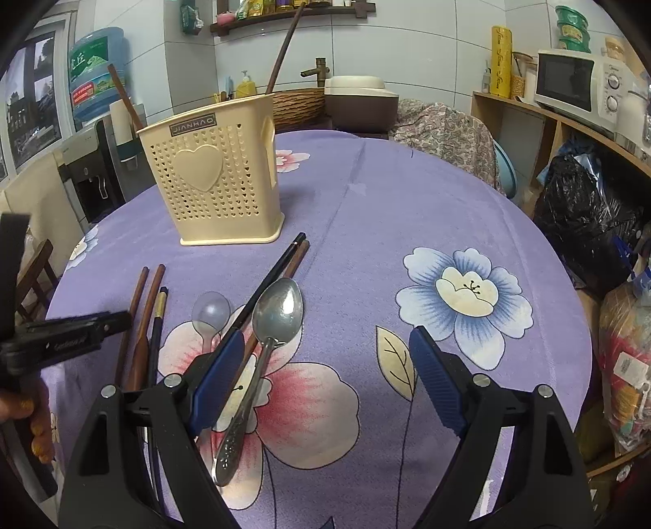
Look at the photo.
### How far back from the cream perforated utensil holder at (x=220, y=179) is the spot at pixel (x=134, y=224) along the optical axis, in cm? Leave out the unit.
11.1

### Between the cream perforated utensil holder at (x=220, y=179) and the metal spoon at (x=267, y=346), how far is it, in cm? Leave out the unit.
16.3

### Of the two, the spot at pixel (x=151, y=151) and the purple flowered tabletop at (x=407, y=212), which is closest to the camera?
spot at pixel (x=151, y=151)

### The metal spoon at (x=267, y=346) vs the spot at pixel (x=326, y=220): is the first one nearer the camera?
yes

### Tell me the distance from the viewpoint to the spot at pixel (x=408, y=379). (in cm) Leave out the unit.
15.1

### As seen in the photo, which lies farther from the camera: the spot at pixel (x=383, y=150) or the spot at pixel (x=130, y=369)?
spot at pixel (x=383, y=150)

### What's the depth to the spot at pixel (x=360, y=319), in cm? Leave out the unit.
19.3

